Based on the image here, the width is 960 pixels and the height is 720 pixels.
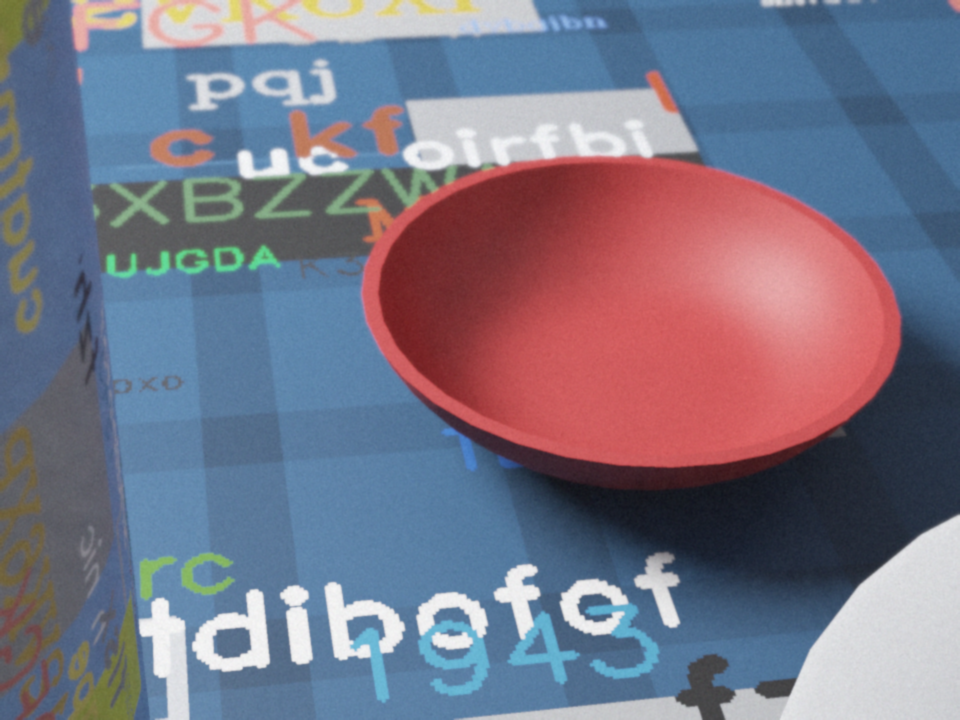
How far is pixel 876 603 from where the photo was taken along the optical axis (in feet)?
0.93

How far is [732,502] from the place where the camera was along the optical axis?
32.5 cm

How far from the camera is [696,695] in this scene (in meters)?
0.29

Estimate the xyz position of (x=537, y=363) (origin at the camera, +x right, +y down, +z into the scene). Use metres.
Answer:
(0.011, 0.001, 0.350)

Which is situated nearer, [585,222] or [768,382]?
[768,382]

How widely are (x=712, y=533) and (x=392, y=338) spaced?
0.223 feet

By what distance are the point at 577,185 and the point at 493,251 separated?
0.02 meters

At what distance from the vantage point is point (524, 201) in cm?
37.2

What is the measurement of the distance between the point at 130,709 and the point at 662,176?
8.20 inches

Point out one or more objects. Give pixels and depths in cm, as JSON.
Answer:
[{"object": "bowl", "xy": [630, 319], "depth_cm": 36.3}]

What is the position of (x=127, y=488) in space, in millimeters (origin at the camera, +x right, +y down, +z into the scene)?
(-64, 23, 322)

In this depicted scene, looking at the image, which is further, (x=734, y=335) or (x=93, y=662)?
(x=734, y=335)

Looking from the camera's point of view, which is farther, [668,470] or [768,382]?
[768,382]

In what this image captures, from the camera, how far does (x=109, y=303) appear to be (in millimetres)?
368

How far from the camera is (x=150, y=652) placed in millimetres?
290

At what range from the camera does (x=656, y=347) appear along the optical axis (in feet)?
1.17

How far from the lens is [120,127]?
16.74 inches

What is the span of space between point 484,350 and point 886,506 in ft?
0.28
